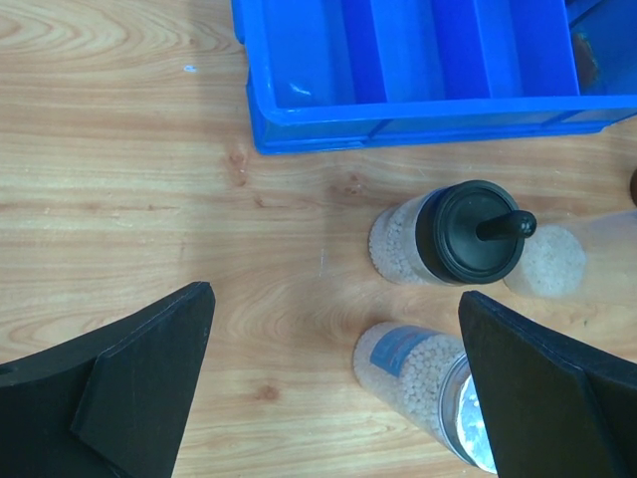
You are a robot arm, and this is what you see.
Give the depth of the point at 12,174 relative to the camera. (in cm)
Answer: 29.0 cm
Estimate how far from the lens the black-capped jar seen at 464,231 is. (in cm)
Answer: 23.9 cm
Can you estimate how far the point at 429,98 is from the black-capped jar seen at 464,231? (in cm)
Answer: 17.2 cm
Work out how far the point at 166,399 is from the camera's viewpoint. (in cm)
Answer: 11.4 cm
